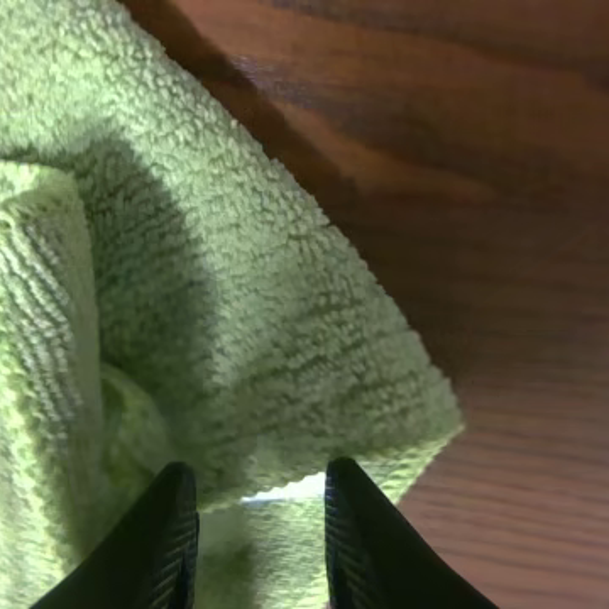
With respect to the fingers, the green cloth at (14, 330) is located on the left.
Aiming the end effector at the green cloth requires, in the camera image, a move up.
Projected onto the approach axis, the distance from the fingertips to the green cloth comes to 0.005 meters.
